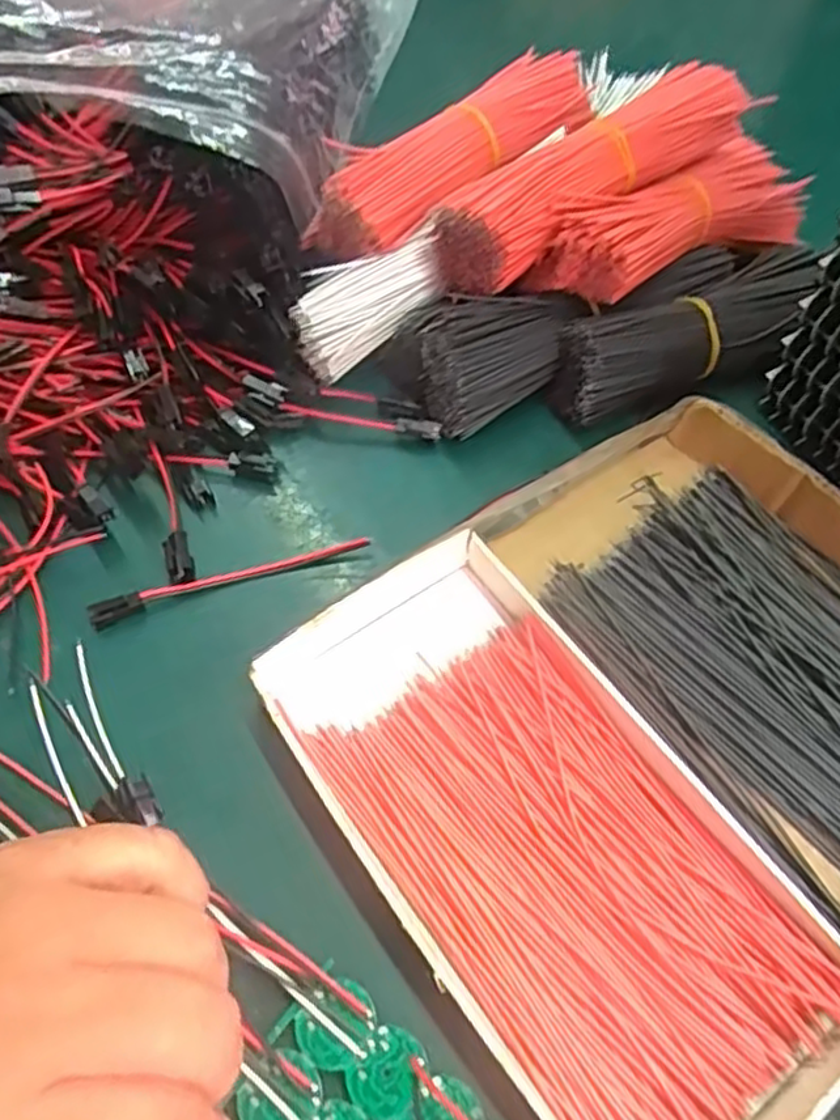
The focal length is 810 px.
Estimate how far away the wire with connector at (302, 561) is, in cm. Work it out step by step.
Edges: (89, 619), (369, 538)
True span ≈ 10.7 cm
Apparent span = √((369 - 89)² + (619 - 538)²) = 291 px
Distance from the camera = focal length × true span / apparent span = 810 × 10.7 / 291 = 29.8 cm
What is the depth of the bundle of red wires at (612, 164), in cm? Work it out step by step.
Edges: (437, 270), (733, 73)
True span ≈ 14.0 cm
Apparent span = √((733 - 437)² + (270 - 73)²) = 356 px
Distance from the camera = focal length × true span / apparent span = 810 × 14.0 / 356 = 31.9 cm
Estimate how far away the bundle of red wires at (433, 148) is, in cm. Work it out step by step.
Edges: (303, 242), (579, 62)
True span ≈ 14.5 cm
Apparent span = √((579 - 303)² + (242 - 62)²) = 330 px
Distance from the camera = focal length × true span / apparent span = 810 × 14.5 / 330 = 35.6 cm
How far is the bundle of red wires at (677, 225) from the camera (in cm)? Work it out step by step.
Edges: (519, 283), (811, 180)
True span ≈ 13.0 cm
Apparent span = √((811 - 519)² + (283 - 180)²) = 310 px
Distance from the camera = focal length × true span / apparent span = 810 × 13.0 / 310 = 34.0 cm
